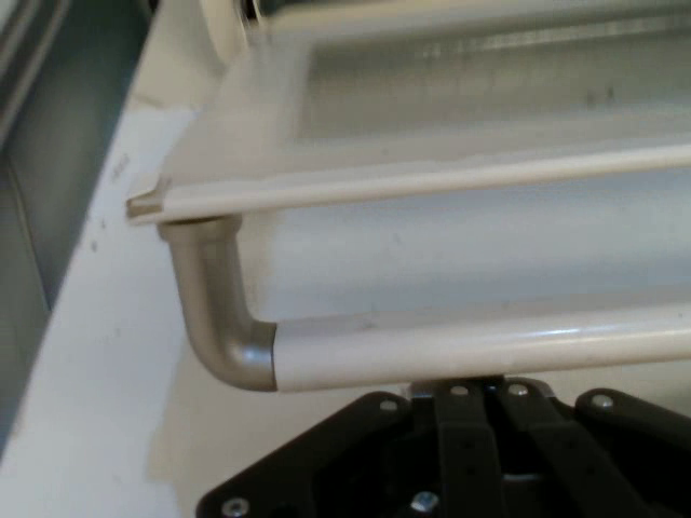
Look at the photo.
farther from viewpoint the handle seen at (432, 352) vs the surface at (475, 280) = surface at (475, 280)
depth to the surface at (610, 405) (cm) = 13.2
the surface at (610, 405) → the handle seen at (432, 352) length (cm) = 3.7
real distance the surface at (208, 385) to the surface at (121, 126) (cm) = 18.4
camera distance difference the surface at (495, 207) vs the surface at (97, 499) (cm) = 5.9
